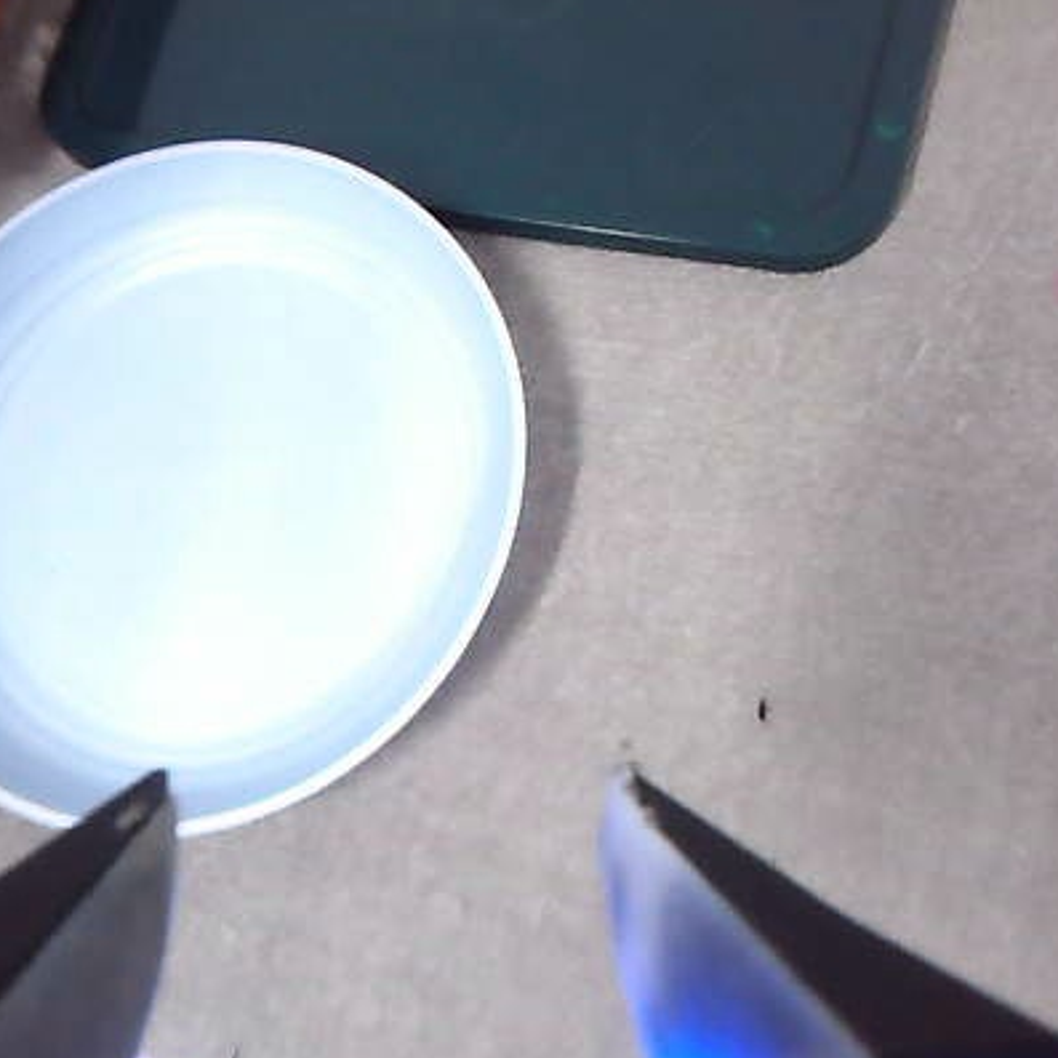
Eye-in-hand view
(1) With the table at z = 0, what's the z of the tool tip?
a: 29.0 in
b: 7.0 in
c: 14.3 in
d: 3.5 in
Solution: b
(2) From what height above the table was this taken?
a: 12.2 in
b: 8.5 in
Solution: a
